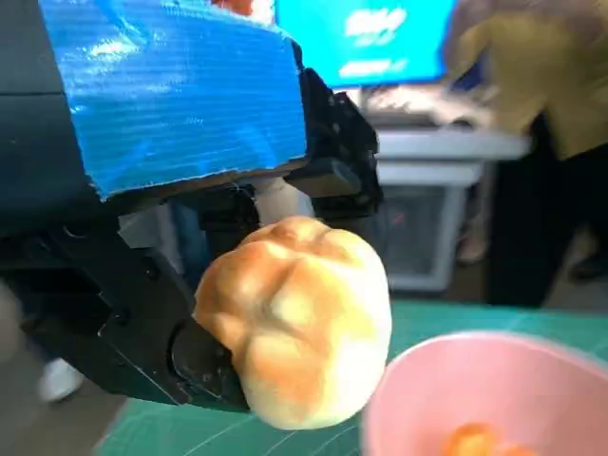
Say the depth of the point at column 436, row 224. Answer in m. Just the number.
1.442
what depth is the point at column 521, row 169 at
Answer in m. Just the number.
1.090
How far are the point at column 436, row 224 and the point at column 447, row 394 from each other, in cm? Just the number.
123.1
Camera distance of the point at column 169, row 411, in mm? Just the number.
346
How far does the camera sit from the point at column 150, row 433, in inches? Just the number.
12.9
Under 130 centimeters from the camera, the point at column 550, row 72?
yes
